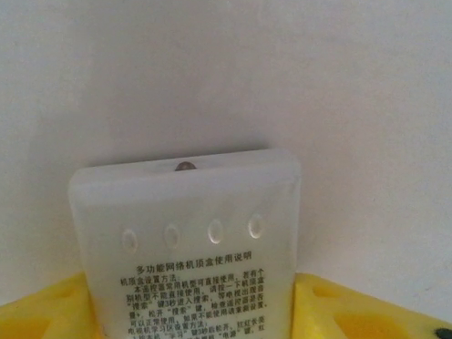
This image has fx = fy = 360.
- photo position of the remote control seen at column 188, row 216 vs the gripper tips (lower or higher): higher
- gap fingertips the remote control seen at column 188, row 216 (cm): 3
